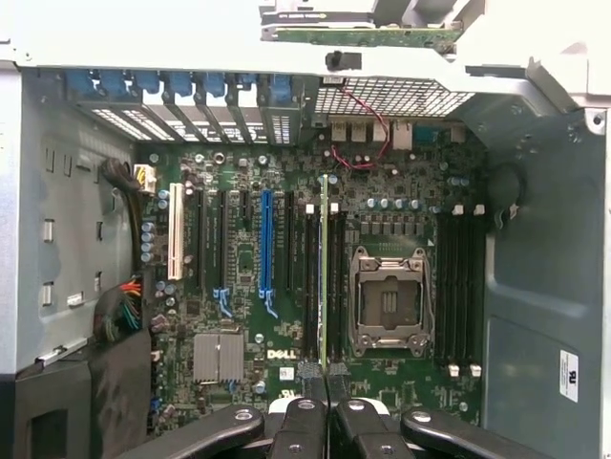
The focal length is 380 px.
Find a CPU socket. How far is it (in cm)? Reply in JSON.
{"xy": [389, 311], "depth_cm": 35.2}
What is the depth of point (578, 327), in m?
0.240
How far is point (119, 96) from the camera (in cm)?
23.9
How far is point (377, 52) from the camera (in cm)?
20.4
